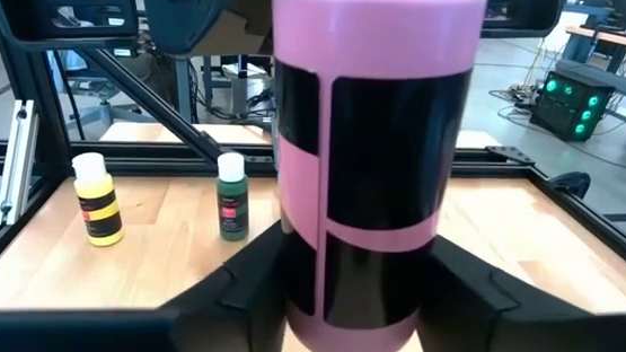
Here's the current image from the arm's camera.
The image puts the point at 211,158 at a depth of 52.1 centimeters.
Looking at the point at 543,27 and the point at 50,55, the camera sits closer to the point at 543,27.
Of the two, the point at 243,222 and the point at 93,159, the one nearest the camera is the point at 93,159.
